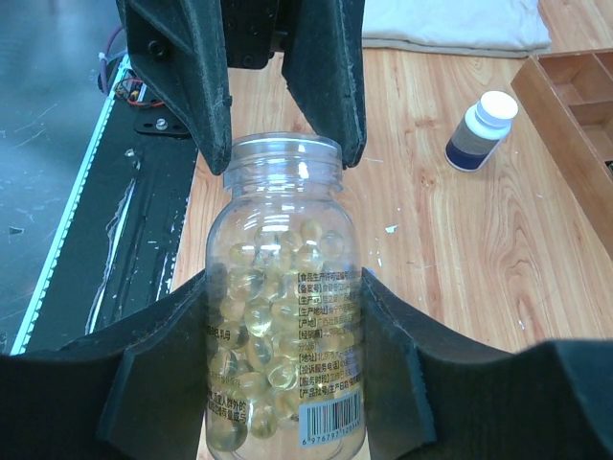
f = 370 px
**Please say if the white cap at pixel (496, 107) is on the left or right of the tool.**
right

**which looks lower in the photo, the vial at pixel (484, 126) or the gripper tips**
the gripper tips

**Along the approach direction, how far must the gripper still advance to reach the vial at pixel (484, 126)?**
approximately 25.5 centimetres

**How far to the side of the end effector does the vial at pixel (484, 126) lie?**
right 19.8 centimetres

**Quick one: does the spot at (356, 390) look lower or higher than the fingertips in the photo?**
lower

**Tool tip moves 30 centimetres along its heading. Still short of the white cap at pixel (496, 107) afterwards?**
no

